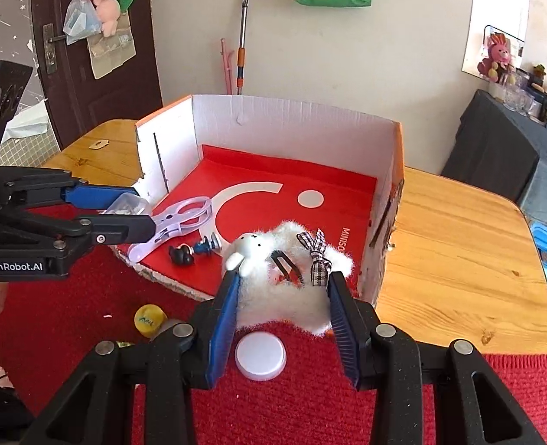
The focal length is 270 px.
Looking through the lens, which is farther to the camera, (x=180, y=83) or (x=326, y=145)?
(x=180, y=83)

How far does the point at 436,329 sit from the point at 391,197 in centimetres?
13.5

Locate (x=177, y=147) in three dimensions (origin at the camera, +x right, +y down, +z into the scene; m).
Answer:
(-0.132, -0.101, 0.341)

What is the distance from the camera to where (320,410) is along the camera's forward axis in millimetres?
162

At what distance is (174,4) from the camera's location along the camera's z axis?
1086mm

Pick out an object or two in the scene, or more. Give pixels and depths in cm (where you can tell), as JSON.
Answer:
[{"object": "yellow cap", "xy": [150, 318], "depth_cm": 20.6}, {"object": "red mat", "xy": [306, 411], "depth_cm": 16.2}, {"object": "wooden table", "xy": [457, 260], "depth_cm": 26.1}, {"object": "white lid", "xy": [260, 355], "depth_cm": 19.1}, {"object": "fluffy white sheep toy", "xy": [284, 277], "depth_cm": 12.9}, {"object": "clear case", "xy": [128, 204]}]

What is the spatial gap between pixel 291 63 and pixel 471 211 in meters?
1.142

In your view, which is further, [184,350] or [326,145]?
[326,145]

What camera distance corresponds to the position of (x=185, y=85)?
1447mm

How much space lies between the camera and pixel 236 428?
0.152m

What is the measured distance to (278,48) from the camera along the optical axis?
1.110m

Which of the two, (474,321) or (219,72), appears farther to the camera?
(219,72)

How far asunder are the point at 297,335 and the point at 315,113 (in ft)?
0.794

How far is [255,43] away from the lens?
3.698 feet

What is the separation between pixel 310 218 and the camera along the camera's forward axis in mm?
313

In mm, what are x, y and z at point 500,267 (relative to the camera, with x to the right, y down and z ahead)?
(285, 62, 245)

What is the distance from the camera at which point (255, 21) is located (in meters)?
1.042

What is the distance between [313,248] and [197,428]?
0.529 ft
